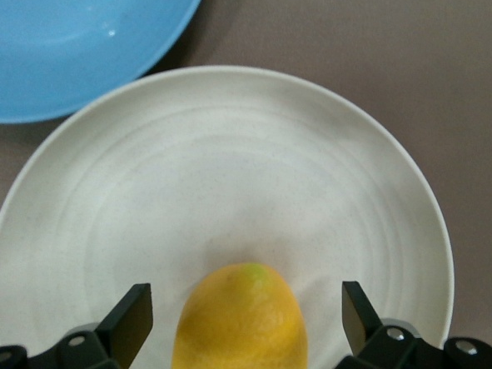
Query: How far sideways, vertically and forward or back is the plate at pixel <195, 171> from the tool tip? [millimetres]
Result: left 28 millimeters, up 58 millimeters, forward 12 millimeters
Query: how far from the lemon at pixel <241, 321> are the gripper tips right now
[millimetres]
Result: 31 millimeters
